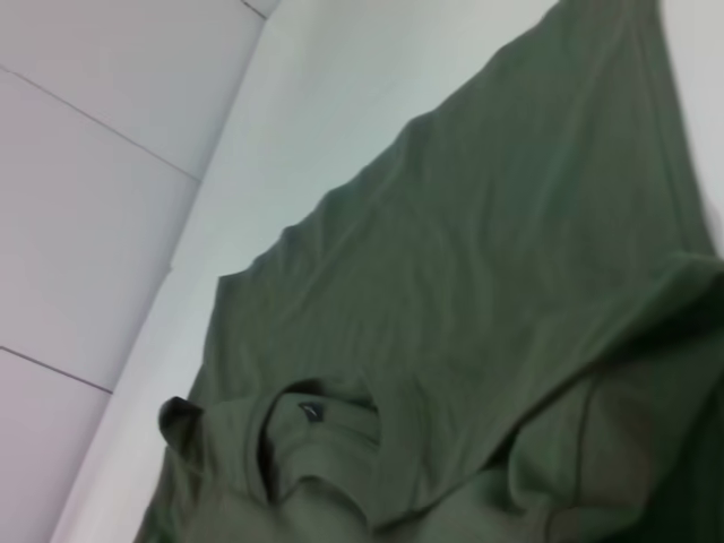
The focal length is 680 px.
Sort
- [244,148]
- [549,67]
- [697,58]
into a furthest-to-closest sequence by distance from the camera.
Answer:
1. [244,148]
2. [549,67]
3. [697,58]

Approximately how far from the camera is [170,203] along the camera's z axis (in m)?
1.170

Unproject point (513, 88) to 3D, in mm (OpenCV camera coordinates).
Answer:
(94, -121, 447)

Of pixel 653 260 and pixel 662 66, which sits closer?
pixel 653 260

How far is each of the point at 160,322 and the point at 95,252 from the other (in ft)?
0.615

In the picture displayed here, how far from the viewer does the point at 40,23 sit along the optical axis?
44.02 inches

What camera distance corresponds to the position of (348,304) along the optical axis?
489 mm

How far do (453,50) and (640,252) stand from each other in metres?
0.321

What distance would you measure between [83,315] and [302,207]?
0.509 meters

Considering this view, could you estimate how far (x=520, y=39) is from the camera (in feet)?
1.546

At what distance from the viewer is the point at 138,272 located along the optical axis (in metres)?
1.101

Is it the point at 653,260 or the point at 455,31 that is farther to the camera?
the point at 455,31

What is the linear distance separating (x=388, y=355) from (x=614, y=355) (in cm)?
15.5

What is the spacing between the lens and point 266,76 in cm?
114.5

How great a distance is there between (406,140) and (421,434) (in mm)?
274

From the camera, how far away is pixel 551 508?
277 mm

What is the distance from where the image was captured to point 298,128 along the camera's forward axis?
2.777ft

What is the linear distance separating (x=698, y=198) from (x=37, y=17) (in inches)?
44.58

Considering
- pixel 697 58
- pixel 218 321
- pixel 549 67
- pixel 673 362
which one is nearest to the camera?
pixel 673 362

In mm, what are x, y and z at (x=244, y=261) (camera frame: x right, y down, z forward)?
(-140, -15, 773)

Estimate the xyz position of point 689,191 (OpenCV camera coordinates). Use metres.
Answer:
(0.139, -0.036, 0.301)

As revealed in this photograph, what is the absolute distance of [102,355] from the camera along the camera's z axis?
3.378 feet

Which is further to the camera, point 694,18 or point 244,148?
point 244,148
